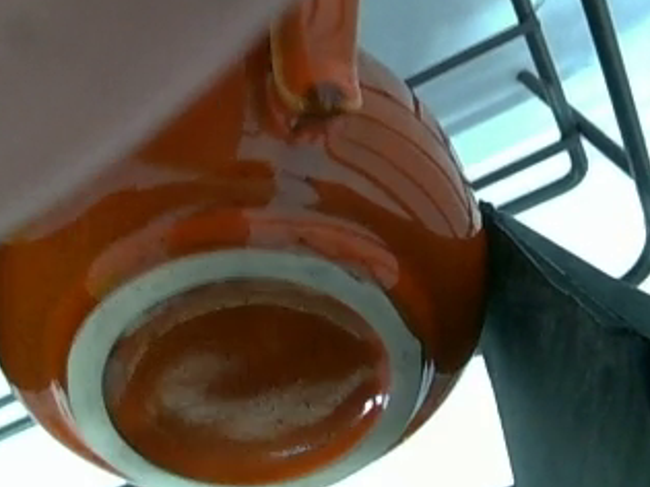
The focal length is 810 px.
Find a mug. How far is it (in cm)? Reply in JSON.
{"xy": [246, 310], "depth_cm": 10.7}
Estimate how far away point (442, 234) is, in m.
0.112
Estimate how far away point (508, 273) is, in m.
0.126
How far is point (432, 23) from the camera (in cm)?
18.2
